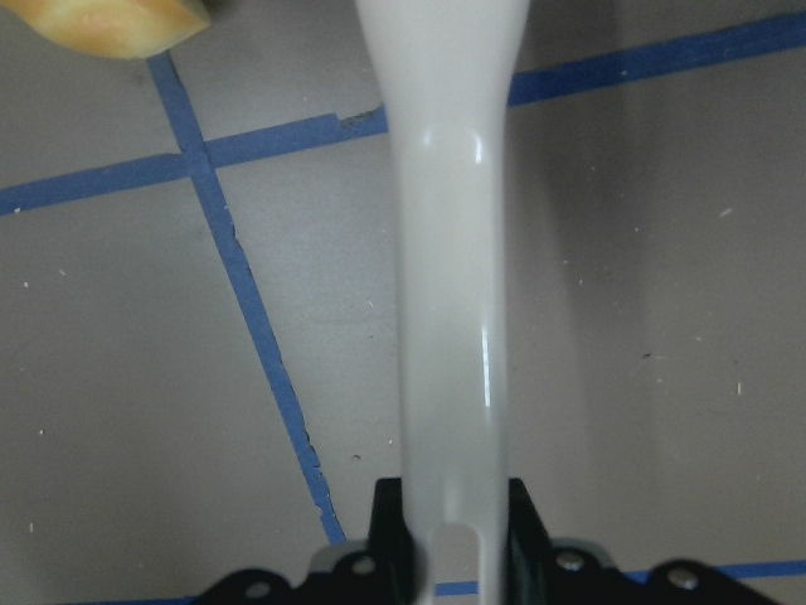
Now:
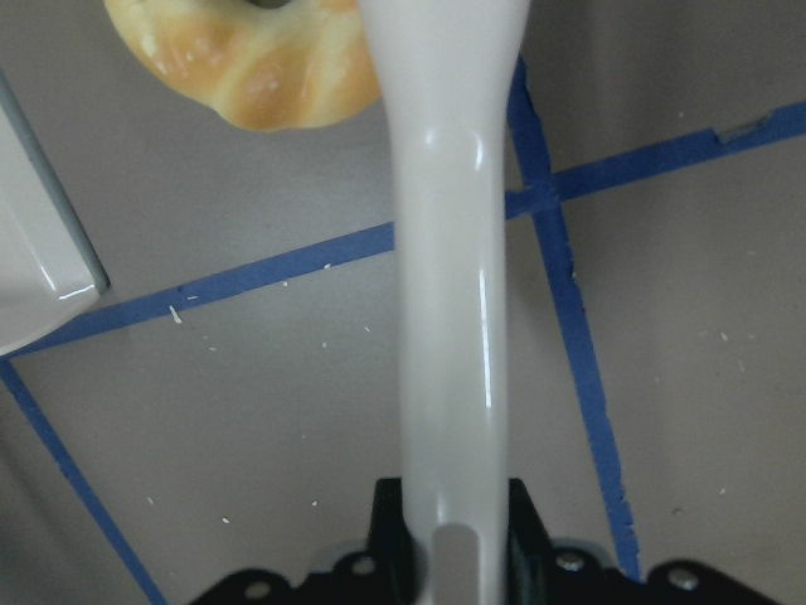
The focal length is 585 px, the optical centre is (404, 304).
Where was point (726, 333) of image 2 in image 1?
[374, 301]
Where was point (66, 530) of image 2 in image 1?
out of view
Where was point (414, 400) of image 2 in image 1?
moved
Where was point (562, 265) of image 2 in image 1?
[225, 227]
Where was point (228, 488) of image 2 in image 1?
out of view
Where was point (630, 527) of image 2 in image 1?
[320, 472]
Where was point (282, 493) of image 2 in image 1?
[10, 423]
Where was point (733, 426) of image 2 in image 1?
[393, 386]
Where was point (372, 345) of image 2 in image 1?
[69, 289]
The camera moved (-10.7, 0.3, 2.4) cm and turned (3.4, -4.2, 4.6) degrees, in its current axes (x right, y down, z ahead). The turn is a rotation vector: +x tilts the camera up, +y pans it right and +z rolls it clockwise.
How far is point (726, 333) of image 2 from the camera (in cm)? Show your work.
Same point in image 1: (374, 301)
Lens distortion: small
With the camera's turn undone = (374, 301) rotated by (-3.4, 4.2, -4.6) degrees = (418, 336)
Disparity in x = 418 - 726 = -308 px
Pixels from centre = 418 - 404 = 14 px
Depth = (focal length · move right - pixels from centre · move ahead) / disparity = (585 · (-10.7) - 14 · 2.4) / (-308) = (-6259.5 - 33.6) / (-308) = -6293.1 / (-308) = 20.4 cm
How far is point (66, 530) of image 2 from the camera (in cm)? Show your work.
Same point in image 1: out of view, so can't triangulate
Depth ≈ 29.4 cm
